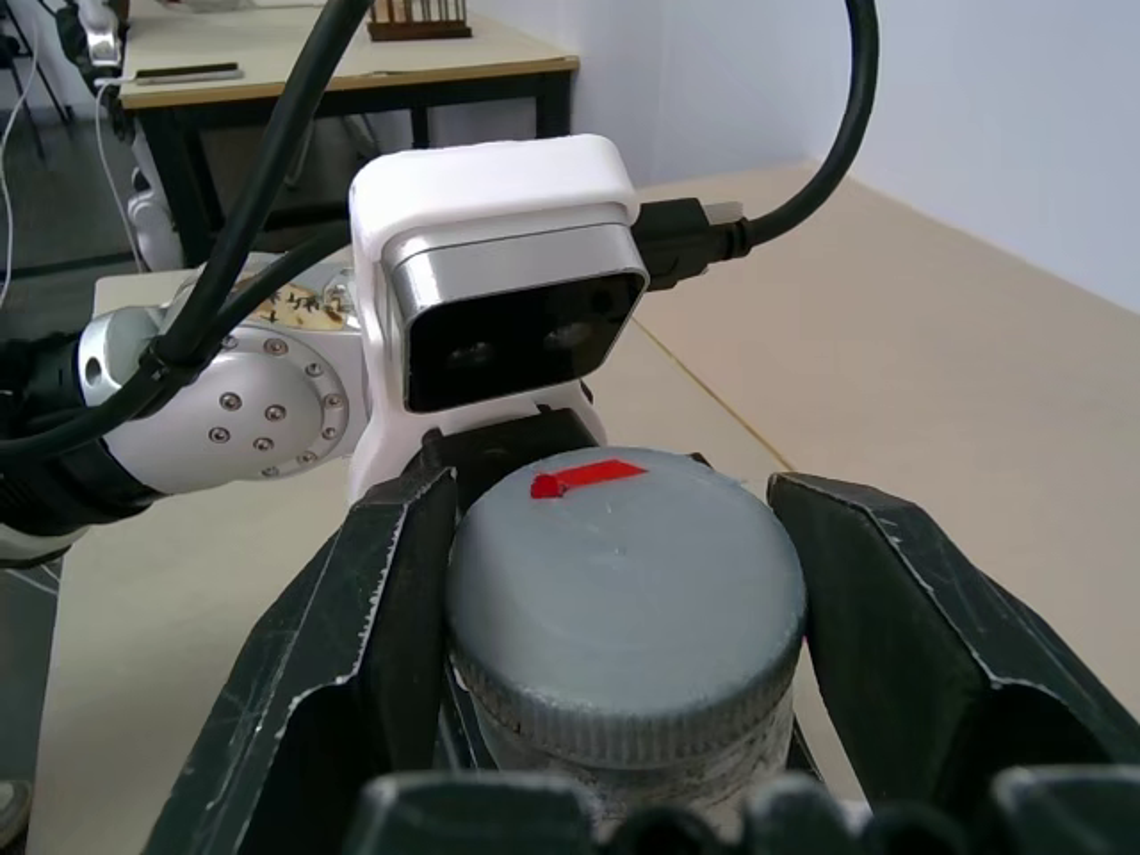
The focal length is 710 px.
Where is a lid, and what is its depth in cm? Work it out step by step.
Location: (624, 570)
Opposite edges: (447, 607), (804, 607)
Size in pixels = 804 - 447 = 357 px
Real size ≈ 4.4 cm
Distance = focal length · real size / size in pixels = 710 · 4.4 / 357 = 8.8 cm
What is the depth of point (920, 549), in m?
0.071
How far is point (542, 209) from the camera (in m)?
0.116
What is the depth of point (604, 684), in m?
0.077
